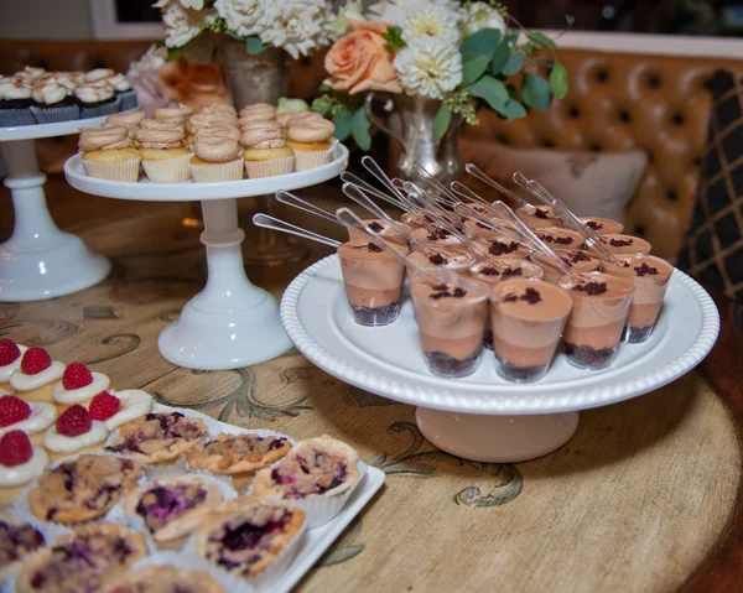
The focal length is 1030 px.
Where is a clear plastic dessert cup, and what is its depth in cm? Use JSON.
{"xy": [526, 327], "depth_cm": 72.9}
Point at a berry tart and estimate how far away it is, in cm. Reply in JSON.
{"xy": [82, 488], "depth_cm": 71.2}
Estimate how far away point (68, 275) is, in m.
1.114
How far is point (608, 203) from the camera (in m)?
1.519
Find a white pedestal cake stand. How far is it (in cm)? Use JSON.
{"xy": [486, 393], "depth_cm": 72.4}
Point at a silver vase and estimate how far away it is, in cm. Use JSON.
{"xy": [420, 136], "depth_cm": 111.9}
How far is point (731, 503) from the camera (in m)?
0.741
